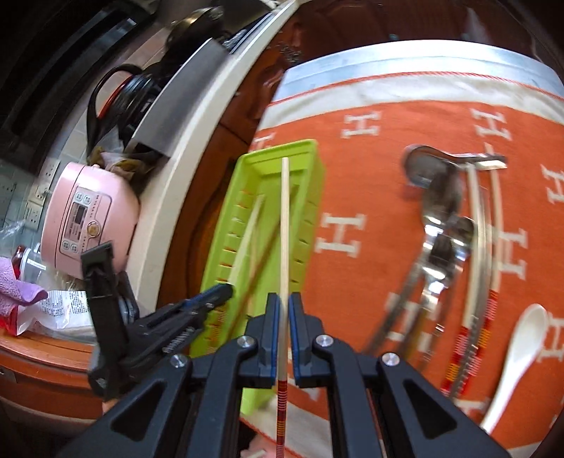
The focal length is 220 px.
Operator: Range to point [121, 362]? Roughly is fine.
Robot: Its depth is about 11 cm.
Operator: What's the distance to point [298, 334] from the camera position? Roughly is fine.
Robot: It's roughly 8 cm from the lens.
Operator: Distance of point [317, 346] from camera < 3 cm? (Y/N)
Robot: N
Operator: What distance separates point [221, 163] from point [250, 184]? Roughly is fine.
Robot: Somewhere around 16 cm.
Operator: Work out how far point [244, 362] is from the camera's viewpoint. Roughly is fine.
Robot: Approximately 7 cm.
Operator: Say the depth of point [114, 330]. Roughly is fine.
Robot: Approximately 11 cm.
